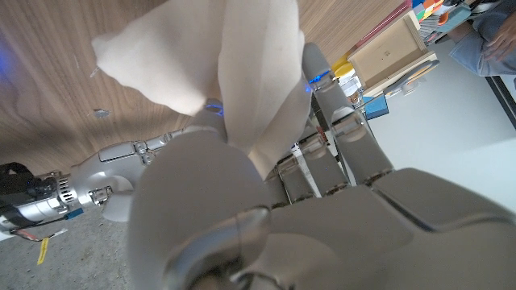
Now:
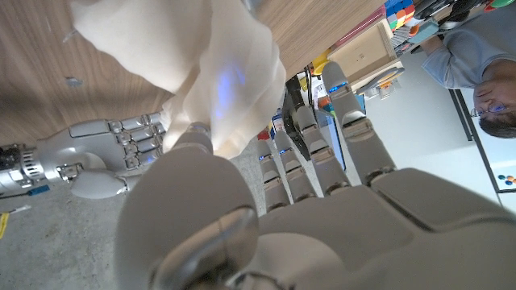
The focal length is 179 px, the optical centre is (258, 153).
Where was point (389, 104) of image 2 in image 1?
[414, 100]
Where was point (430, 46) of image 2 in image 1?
[458, 33]
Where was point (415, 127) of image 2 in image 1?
[448, 122]
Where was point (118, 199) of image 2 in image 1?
hidden
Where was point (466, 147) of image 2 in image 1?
[512, 139]
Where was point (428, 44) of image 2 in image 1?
[455, 31]
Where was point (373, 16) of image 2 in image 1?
[398, 9]
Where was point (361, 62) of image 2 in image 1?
[387, 60]
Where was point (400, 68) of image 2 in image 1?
[434, 61]
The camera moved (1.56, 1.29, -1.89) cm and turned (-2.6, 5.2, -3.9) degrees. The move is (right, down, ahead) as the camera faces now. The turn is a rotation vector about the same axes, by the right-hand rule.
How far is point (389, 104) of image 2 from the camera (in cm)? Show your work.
Match in image 1: (414, 100)
Lens distortion: small
Corrected for the turn = (414, 100) rotated by (2.6, -5.2, 3.9) degrees = (392, 105)
Disparity in x = 392 - 389 = 3 px, too small to triangulate
Depth by eye ≈ 175.1 cm
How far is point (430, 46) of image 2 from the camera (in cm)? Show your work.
Match in image 1: (458, 33)
Lens distortion: small, but non-square pixels can throw off triangulation
Depth by eye ≈ 99.0 cm
